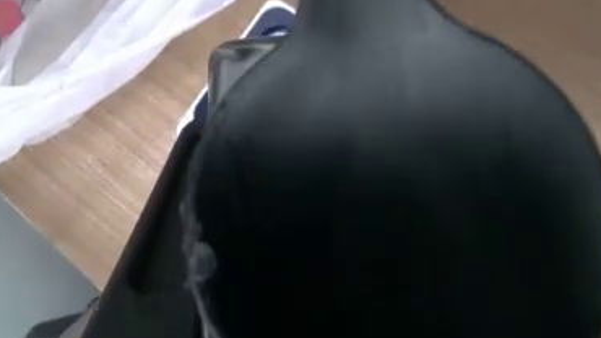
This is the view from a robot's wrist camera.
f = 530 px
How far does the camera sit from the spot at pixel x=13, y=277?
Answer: 1.144 metres
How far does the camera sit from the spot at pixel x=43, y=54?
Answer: 0.412 metres
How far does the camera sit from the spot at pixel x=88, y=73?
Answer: 0.334 metres
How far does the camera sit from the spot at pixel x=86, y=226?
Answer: 0.371 metres
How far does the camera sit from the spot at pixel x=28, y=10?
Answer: 0.434 metres
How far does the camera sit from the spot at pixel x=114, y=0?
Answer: 0.419 metres
